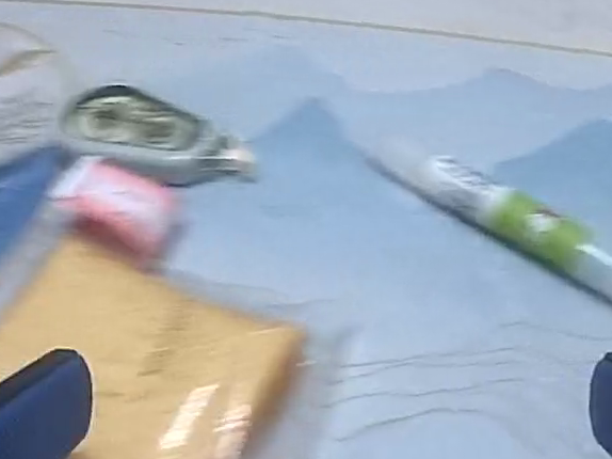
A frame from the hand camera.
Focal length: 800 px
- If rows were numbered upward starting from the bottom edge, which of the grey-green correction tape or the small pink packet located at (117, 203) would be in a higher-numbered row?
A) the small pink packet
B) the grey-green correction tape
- B) the grey-green correction tape
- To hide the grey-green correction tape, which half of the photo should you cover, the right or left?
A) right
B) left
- B) left
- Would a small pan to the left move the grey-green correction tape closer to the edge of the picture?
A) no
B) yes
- A) no
